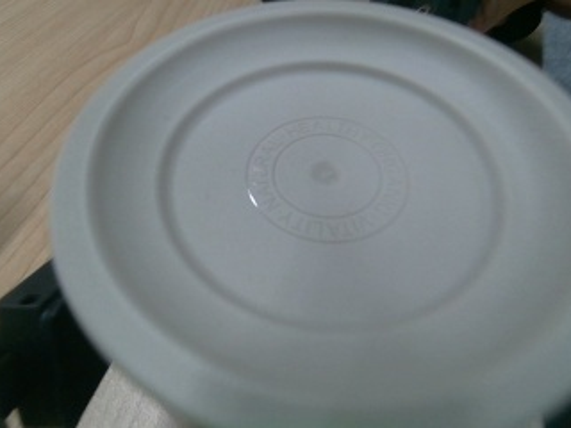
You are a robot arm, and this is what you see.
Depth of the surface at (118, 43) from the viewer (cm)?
About 21.8 cm from the camera.

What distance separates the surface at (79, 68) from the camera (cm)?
Around 20.4 cm.

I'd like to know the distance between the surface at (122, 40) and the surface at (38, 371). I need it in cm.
approx 21.0 cm

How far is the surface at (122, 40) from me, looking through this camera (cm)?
About 22.0 cm from the camera.

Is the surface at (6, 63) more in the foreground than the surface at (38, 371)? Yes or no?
No.

